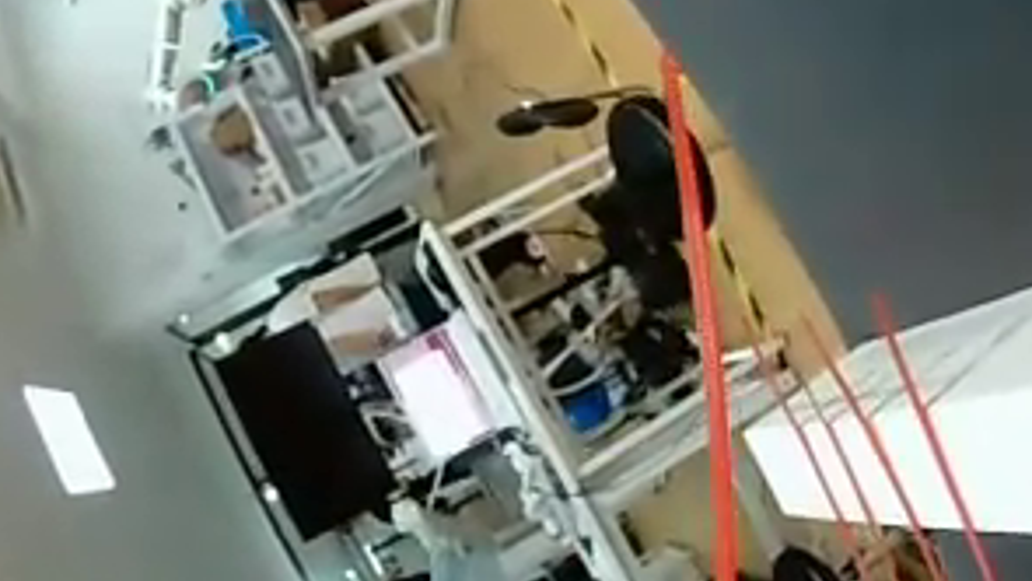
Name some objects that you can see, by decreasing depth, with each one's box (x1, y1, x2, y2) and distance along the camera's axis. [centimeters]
- computer monitor: [381, 329, 497, 466]; 219.1 cm
- black television screen: [217, 322, 395, 539]; 219.0 cm
- black office chair: [497, 88, 717, 318]; 134.0 cm

